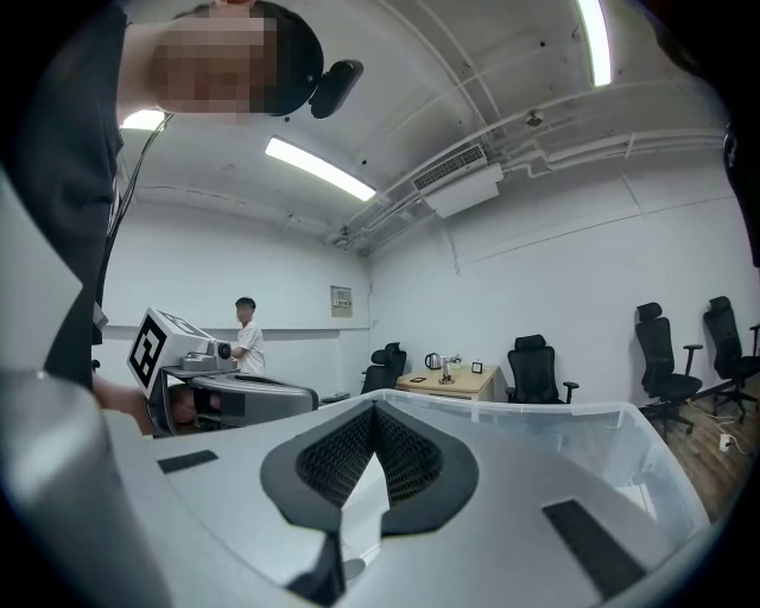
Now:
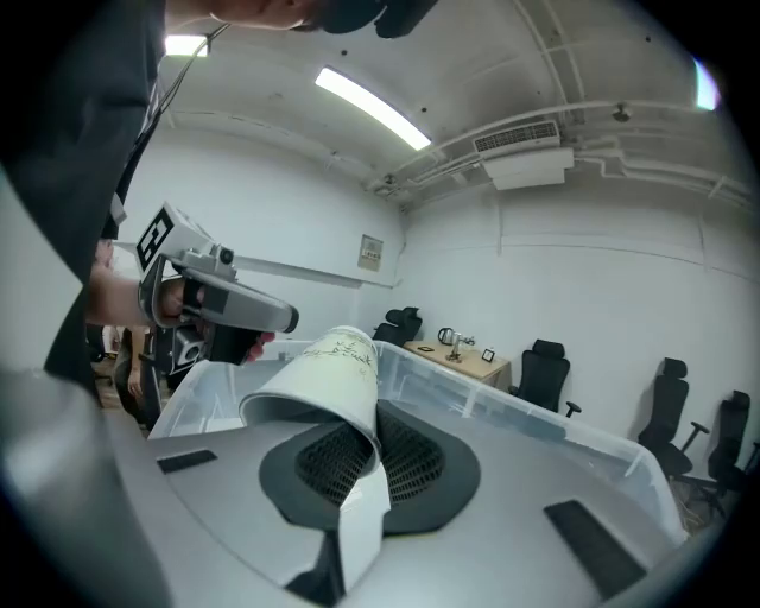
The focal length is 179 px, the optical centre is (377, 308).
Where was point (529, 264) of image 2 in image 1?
[487, 275]
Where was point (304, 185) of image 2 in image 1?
[267, 250]
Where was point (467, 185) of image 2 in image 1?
[414, 221]
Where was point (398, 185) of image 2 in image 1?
[354, 235]
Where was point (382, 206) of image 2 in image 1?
[343, 255]
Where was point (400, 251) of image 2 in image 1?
[368, 293]
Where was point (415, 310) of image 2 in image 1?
[396, 345]
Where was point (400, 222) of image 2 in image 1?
[362, 267]
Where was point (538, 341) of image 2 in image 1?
[518, 339]
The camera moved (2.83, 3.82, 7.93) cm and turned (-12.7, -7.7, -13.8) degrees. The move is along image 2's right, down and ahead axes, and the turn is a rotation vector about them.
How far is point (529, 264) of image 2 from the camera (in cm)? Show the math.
Match in image 1: (487, 275)
Lens distortion: too large to triangulate
Depth ≈ 173.7 cm
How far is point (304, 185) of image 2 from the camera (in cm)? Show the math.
Match in image 1: (267, 250)
Lens distortion: too large to triangulate
Depth ≈ 203.3 cm
